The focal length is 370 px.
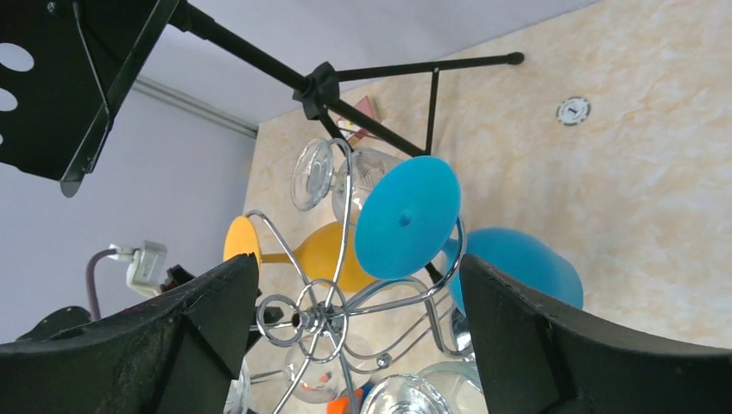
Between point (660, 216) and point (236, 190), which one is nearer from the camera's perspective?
point (660, 216)

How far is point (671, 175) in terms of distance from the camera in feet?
1.331

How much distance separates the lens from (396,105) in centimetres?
71.2

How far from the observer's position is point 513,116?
21.52 inches

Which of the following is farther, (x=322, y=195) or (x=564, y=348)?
(x=322, y=195)

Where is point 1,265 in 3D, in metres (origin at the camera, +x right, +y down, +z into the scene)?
(-0.687, 0.105, 0.696)

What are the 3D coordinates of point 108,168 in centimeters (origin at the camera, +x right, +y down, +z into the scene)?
(-57.8, -9.2, 82.8)

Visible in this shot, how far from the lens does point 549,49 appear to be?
0.533 metres

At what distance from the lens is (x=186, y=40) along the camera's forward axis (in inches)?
28.31

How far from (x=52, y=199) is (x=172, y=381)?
0.903 metres

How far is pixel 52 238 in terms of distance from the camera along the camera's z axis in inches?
29.57

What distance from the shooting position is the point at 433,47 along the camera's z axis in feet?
2.124

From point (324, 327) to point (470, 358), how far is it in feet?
1.047

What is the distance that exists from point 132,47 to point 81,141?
0.359 ft

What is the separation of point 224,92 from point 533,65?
701 millimetres

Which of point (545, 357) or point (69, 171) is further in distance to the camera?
point (69, 171)

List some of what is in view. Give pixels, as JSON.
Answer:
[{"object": "blue glass", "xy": [406, 216]}]

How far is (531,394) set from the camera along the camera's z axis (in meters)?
0.087
